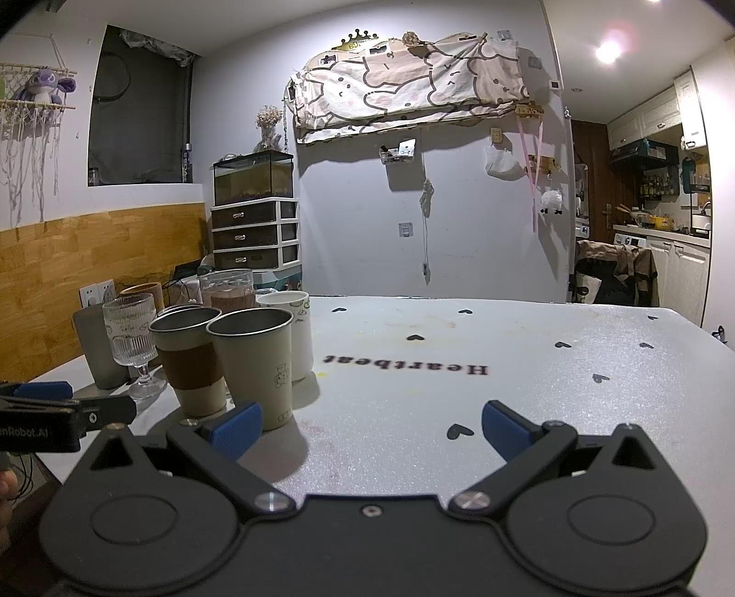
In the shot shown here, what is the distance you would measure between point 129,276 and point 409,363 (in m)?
1.295

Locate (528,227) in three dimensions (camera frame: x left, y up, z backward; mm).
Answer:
(-598, 358, -1204)

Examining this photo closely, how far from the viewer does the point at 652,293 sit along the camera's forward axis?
1.149m

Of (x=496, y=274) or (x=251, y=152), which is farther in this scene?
(x=251, y=152)

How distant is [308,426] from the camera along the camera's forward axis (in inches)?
12.60

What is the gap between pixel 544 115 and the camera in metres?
1.033

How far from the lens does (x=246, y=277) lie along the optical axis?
1.465 feet

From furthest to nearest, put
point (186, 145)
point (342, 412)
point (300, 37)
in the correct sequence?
1. point (186, 145)
2. point (300, 37)
3. point (342, 412)

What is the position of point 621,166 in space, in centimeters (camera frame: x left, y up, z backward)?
(-248.9, 154.2, -252.9)

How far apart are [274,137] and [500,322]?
4.179 feet

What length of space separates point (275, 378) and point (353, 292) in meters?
1.197

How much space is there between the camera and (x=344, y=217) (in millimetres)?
1399

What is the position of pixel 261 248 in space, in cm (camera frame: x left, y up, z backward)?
(45.7, 28.3, -129.2)

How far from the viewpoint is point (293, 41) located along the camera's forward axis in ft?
3.918

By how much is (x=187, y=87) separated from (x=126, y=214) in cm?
90.1

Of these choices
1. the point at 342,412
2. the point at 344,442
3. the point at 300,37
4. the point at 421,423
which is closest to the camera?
the point at 344,442

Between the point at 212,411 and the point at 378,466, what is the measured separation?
197mm

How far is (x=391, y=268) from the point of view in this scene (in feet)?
4.631

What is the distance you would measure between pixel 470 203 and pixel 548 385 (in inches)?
41.09

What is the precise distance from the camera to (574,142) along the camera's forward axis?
8.801 feet

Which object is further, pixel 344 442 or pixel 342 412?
pixel 342 412

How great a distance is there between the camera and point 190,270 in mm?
1451

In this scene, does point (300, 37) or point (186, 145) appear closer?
point (300, 37)
